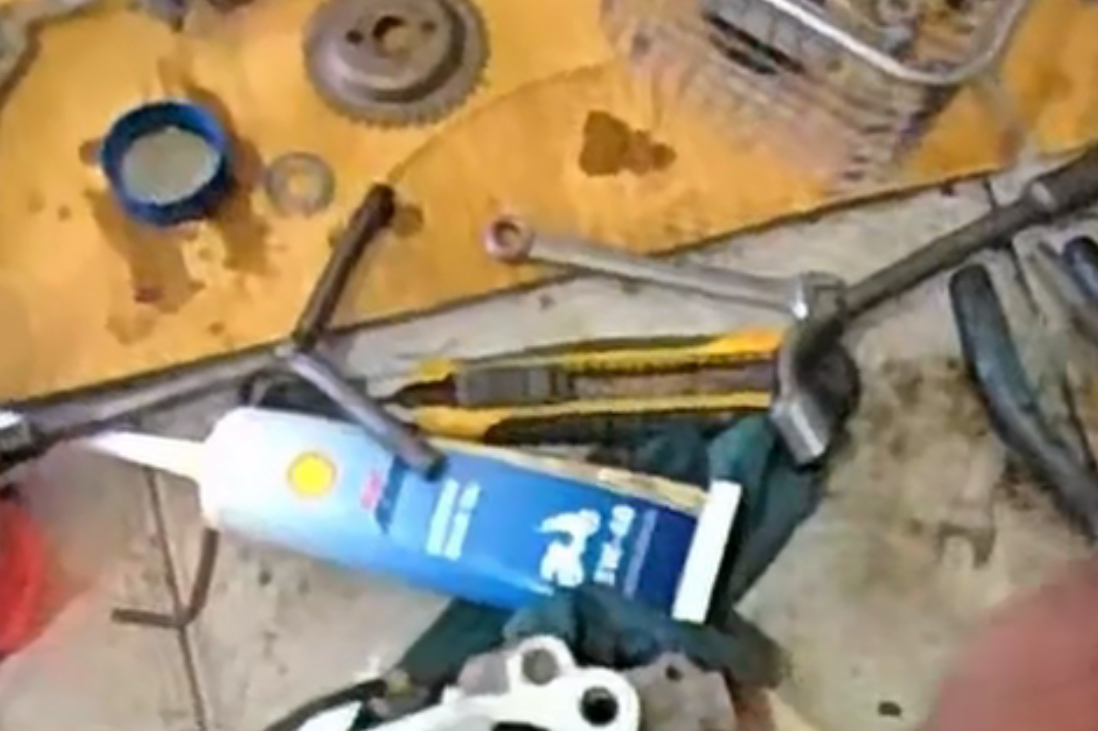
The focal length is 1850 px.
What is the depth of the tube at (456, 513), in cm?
56.6
